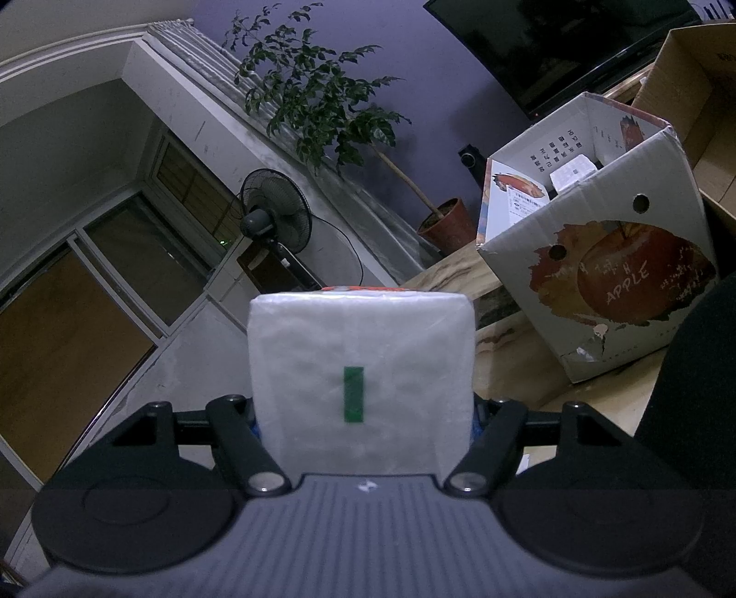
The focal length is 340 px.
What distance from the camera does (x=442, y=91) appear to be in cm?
138.3

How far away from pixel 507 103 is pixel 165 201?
3.001 metres

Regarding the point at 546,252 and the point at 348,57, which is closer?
the point at 546,252

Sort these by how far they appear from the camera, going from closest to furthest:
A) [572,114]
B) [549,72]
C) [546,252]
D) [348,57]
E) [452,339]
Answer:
[452,339], [546,252], [572,114], [549,72], [348,57]

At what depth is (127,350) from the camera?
7.158ft

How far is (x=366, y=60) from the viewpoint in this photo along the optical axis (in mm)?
1397

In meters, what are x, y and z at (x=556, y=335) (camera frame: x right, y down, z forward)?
(0.184, 0.034, 0.301)

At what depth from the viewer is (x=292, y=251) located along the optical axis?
1529 mm

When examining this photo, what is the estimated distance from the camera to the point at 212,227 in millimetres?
2877

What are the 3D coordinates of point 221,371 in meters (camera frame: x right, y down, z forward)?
(-1.195, 0.574, 2.552)

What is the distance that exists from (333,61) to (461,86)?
1.965 feet

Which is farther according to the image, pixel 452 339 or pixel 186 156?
pixel 186 156

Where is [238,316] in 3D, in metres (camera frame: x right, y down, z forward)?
(-1.067, 0.126, 2.659)

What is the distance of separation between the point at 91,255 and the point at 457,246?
9.443 ft

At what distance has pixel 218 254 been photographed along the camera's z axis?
298.0 cm

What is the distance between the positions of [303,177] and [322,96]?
16.87 inches

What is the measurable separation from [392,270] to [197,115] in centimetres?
131.1

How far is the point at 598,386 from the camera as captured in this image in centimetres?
30.6

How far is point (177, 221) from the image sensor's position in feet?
9.303

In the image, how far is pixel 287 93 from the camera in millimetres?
1309

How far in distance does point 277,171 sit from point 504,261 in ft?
4.355

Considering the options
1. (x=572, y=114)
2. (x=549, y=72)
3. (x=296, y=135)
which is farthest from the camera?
(x=296, y=135)

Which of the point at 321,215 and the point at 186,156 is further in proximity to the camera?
the point at 186,156
